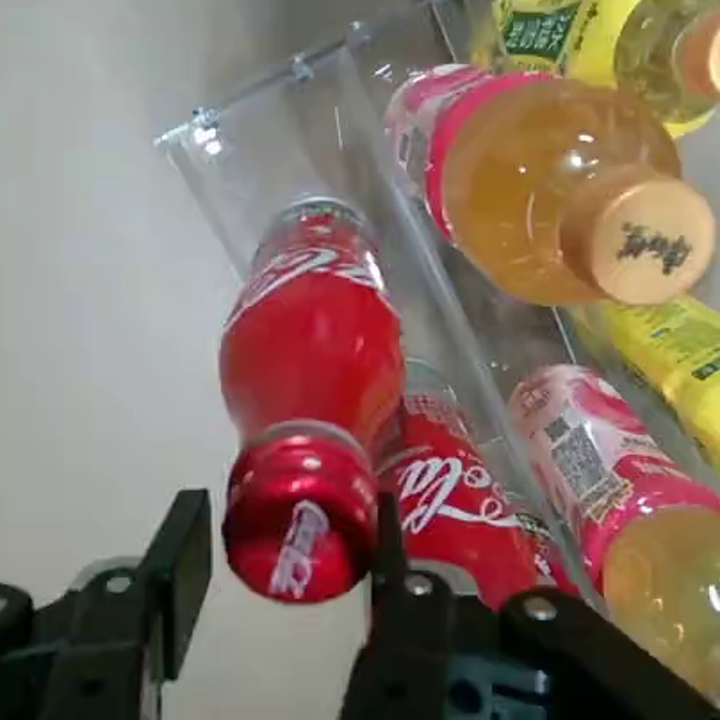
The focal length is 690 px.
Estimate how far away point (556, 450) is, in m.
0.348
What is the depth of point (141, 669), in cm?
9.3
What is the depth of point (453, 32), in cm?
40.9
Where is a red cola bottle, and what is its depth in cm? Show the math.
Pixel: (310, 362)
Opposite edges: (225, 400), (398, 400)
Span in the image = 398 - 225 = 173 px
True span ≈ 4.5 cm
Depth = focal length × true span / span in the image = 690 × 4.5 / 173 = 17.9 cm
